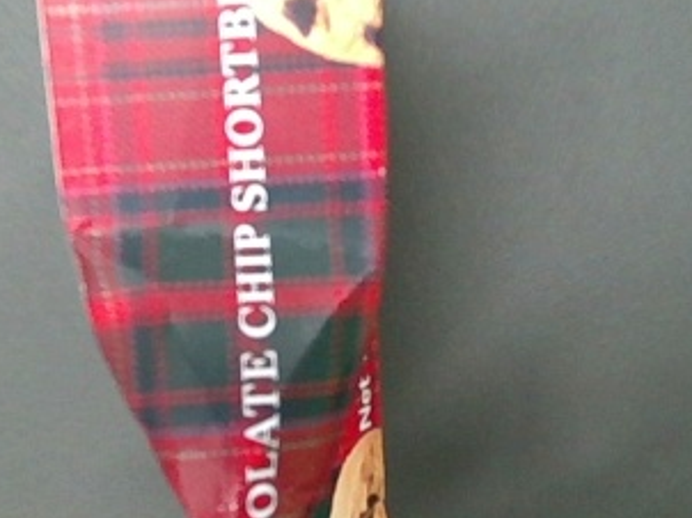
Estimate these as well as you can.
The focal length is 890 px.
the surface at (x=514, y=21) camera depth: 20 cm
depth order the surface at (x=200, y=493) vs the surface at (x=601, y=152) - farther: the surface at (x=601, y=152)
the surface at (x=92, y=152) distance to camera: 10 cm
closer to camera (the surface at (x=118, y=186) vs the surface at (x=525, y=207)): the surface at (x=118, y=186)
